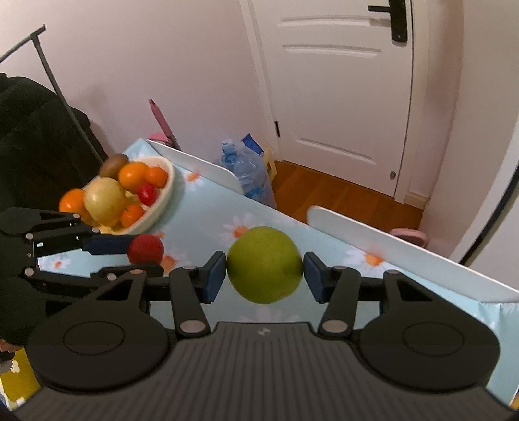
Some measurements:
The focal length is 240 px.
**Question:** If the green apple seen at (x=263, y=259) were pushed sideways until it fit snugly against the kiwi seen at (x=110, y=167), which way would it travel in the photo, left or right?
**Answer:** left

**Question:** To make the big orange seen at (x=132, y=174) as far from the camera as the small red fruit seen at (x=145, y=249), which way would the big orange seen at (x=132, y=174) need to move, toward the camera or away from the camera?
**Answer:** toward the camera

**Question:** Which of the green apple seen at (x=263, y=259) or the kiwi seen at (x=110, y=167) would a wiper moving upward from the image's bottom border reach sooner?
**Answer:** the green apple

